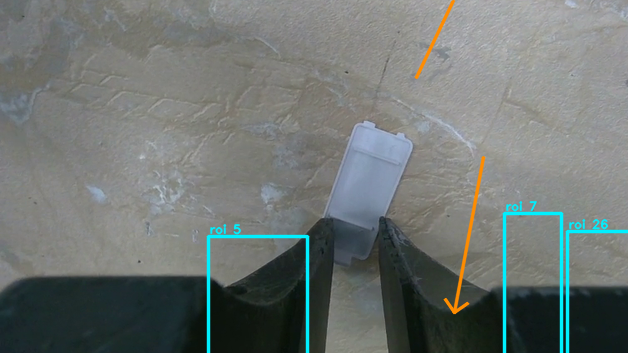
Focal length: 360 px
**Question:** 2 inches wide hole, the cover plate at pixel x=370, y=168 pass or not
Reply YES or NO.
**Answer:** YES

